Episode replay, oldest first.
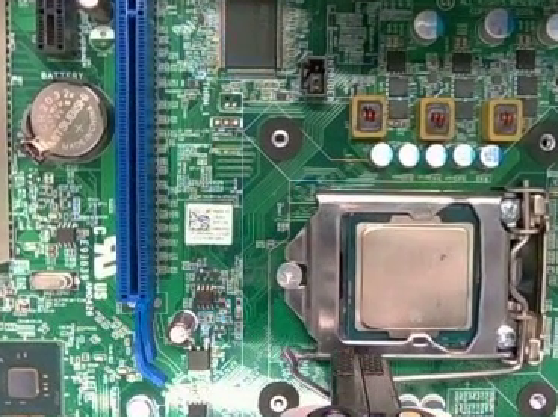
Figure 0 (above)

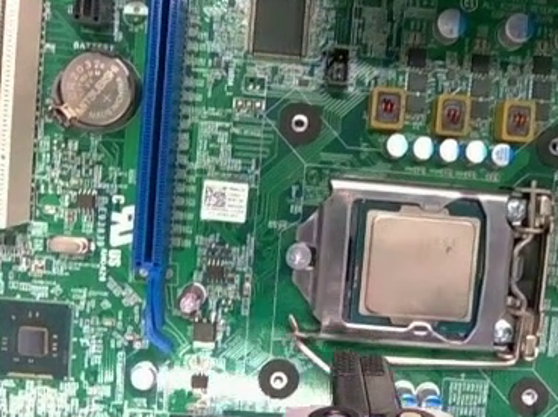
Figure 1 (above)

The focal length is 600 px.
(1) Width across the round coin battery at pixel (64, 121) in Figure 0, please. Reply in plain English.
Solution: The true width of the round coin battery at pixel (64, 121) in Figure 0 is 2.2 centimeters.
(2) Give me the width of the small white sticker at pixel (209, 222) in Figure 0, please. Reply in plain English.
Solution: The small white sticker at pixel (209, 222) in Figure 0 is approximately 1.3 centimeters in width.
